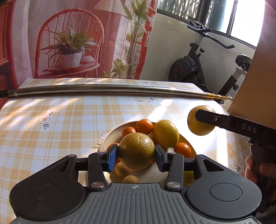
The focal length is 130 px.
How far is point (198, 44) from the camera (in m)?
1.045
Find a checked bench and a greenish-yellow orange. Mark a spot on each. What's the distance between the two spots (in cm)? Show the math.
Checked bench: at (51, 110), depth ≈ 30.0 cm
Greenish-yellow orange: at (136, 152), depth ≈ 12.5 cm
Difference across the image ≈ 23.6 cm
Depth difference = 30.0 − 12.5 = 17.5 cm
Total distance = √(difference across the image² + depth difference²) = √(23.6² + 17.5²) = 29.4 cm
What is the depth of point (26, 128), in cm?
22.8
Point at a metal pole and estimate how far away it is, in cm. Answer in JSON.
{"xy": [103, 90], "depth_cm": 40.4}
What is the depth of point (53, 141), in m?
0.228
